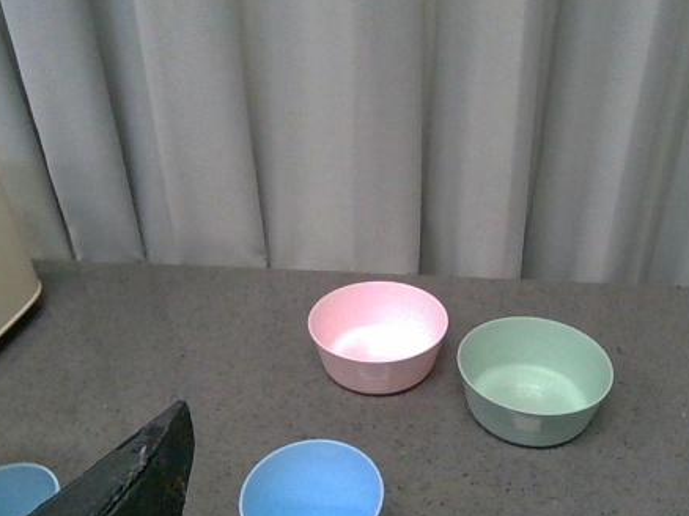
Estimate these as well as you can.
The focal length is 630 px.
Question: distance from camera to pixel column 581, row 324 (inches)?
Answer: approximately 23 in

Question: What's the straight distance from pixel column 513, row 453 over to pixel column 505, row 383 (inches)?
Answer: approximately 3 in

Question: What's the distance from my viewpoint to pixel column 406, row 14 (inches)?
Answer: approximately 22 in

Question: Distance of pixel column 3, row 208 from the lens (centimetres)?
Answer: approximately 60 cm

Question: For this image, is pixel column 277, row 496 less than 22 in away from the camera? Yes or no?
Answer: yes

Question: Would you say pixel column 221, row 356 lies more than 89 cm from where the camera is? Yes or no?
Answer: no

